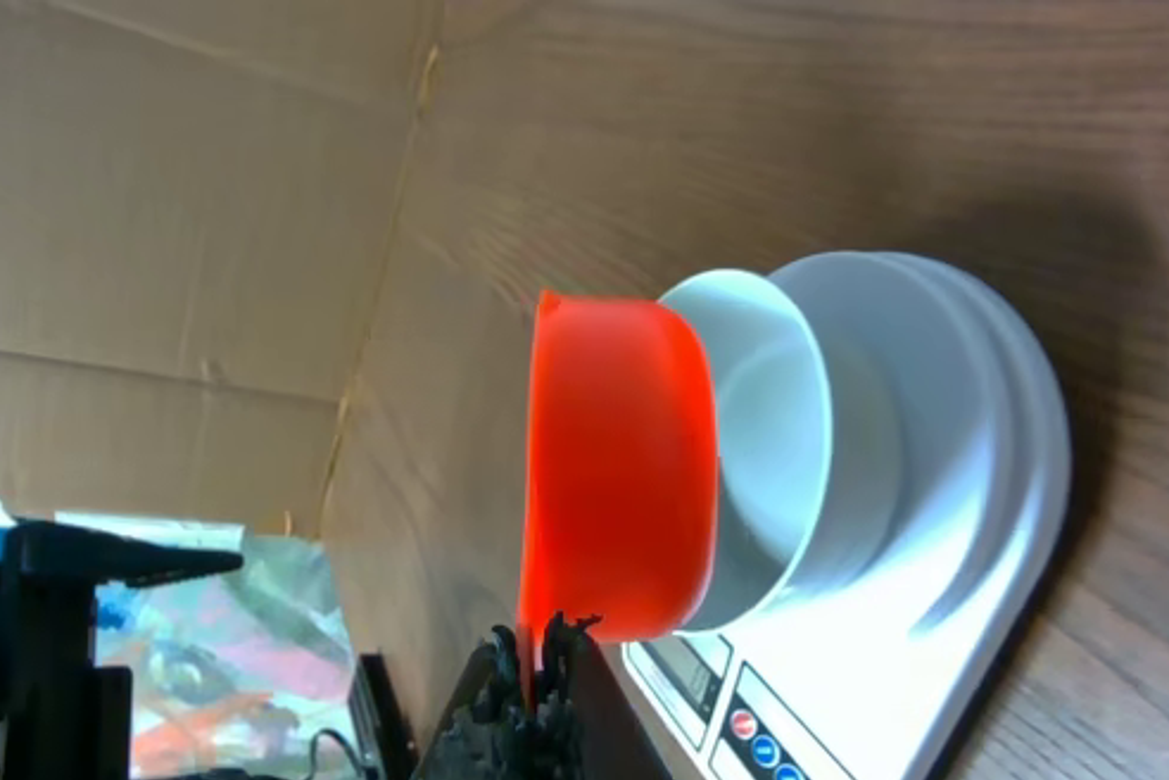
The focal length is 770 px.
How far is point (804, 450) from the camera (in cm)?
26.5
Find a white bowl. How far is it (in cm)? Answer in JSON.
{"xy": [839, 467], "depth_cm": 20.4}
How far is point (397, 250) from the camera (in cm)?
93.5
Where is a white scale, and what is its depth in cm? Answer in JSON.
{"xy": [809, 700], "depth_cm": 27.3}
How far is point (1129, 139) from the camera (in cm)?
22.4
